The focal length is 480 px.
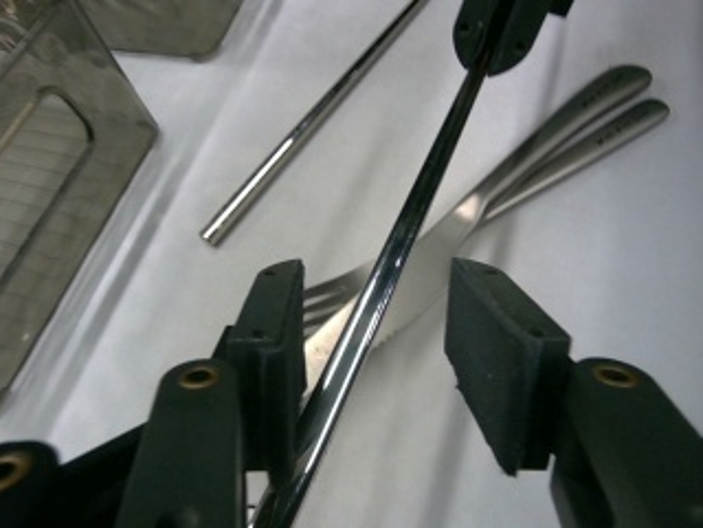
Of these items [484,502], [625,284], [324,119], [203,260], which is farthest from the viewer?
[324,119]

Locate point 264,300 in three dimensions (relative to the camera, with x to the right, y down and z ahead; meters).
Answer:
(-0.016, 0.007, 0.086)

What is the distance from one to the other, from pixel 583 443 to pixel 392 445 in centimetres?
10.3

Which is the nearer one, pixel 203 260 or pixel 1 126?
pixel 1 126

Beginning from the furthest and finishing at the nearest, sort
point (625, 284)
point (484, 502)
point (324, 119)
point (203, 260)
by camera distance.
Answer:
point (324, 119)
point (203, 260)
point (625, 284)
point (484, 502)

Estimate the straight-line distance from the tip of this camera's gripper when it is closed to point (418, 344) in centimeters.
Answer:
6.4

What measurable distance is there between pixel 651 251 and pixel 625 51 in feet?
0.34

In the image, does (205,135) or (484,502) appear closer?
(484,502)

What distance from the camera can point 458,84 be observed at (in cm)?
22.4

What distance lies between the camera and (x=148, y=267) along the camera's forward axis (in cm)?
20.0

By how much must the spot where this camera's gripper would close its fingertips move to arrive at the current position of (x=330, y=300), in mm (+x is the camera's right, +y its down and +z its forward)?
(-14, 6, 65)

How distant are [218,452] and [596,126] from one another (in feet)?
0.66

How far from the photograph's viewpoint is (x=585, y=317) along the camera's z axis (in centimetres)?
16.8

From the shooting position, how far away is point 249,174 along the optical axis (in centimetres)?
21.6

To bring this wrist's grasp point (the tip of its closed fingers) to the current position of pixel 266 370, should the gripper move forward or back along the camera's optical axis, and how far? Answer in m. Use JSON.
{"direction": "back", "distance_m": 0.041}

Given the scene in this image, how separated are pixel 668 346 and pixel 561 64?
0.441 ft

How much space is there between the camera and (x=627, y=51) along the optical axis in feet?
0.72

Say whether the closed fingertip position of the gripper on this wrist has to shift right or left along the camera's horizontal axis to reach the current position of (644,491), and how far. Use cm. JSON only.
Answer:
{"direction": "right", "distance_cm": 2.4}

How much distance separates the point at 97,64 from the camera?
184mm

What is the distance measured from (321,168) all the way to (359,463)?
122 mm

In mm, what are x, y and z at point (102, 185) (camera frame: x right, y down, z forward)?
(-108, -34, 202)

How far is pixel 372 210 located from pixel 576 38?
0.13 metres

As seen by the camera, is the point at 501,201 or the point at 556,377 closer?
the point at 556,377

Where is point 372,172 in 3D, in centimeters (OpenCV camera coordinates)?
(0.9, -4.0, 20.7)

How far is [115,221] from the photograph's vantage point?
0.21 m

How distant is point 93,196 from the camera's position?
19.8 centimetres

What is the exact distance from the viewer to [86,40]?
0.18 meters
